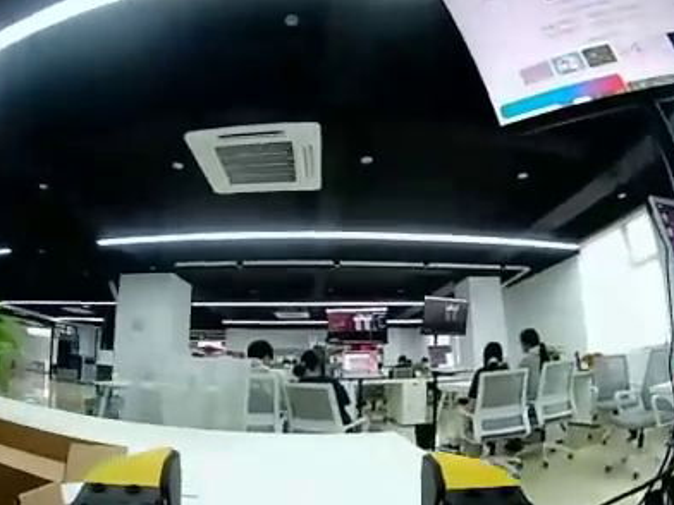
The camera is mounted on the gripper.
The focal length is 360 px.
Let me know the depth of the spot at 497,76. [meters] Estimated at 0.48 m.
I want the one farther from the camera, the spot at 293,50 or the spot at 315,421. The spot at 315,421 sits farther back.
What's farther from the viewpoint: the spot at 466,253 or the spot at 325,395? The more distant is the spot at 466,253.
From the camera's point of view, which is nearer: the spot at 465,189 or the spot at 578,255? Pretty sure it's the spot at 465,189.
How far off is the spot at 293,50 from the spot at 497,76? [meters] I'd say 1.87 m.
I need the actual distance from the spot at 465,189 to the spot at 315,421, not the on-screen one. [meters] 2.60 m
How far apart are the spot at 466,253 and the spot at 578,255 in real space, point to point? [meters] ~1.85 m
